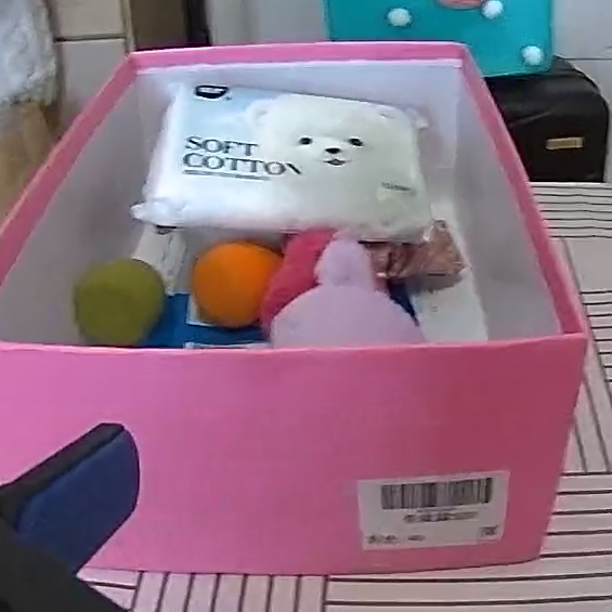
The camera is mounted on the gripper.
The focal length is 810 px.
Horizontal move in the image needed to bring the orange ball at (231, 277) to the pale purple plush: right.
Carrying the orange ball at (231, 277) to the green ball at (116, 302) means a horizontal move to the left in the frame.
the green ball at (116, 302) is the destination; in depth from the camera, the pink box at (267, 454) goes farther
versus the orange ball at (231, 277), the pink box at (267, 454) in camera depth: closer
